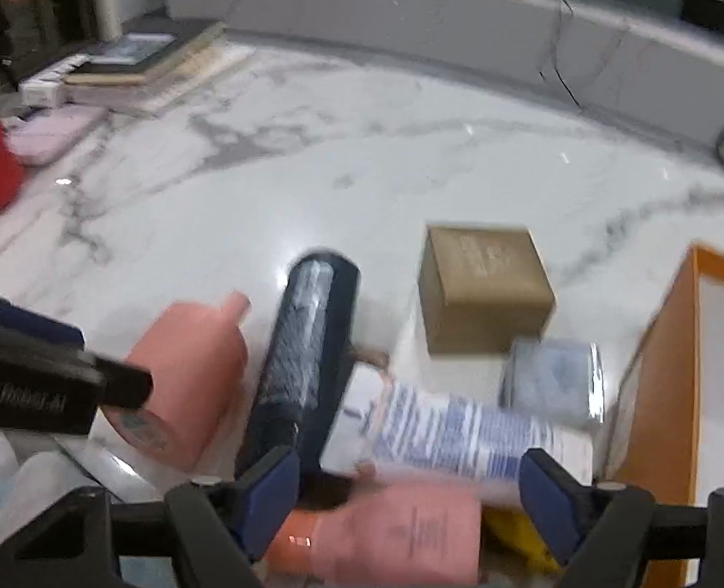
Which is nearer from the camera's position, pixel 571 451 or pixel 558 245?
pixel 571 451

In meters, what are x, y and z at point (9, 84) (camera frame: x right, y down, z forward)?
(-1.319, -0.788, 1.592)

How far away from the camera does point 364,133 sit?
53.6 cm

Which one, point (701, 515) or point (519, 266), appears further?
point (519, 266)

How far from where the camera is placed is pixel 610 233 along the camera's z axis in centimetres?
41.5

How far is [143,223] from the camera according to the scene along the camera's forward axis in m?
0.43

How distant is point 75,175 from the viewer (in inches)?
19.75

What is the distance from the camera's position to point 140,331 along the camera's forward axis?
340 millimetres

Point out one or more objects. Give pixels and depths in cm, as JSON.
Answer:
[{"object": "orange box", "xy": [665, 393], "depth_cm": 19.3}]

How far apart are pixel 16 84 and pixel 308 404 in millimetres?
2087

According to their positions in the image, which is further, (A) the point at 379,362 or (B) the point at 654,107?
(B) the point at 654,107

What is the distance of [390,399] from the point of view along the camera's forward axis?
24.1 cm

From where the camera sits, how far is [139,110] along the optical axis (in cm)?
59.1

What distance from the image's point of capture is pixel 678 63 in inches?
53.40

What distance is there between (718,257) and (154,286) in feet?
1.16

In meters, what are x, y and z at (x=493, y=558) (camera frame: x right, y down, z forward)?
(0.059, 0.121, 0.224)

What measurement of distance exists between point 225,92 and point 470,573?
2.033 feet

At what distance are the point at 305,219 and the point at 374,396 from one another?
217mm
